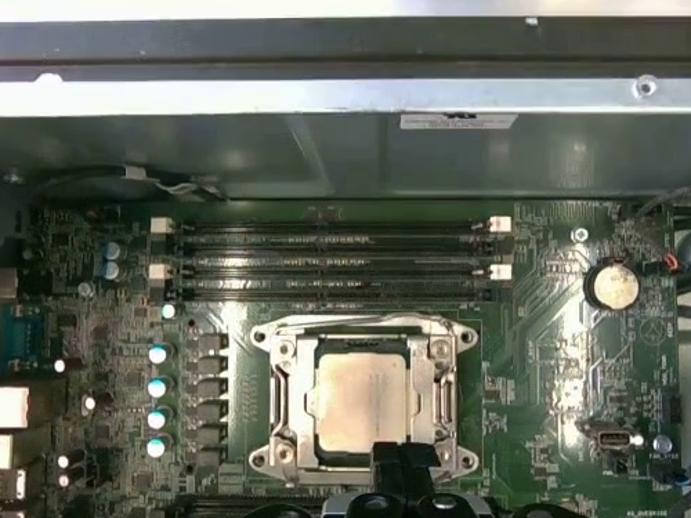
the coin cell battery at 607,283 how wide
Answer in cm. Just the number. 2.4
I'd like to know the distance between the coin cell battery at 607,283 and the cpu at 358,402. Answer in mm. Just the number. 125
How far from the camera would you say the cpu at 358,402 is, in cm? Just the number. 24.4
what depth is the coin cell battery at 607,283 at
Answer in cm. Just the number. 24.7
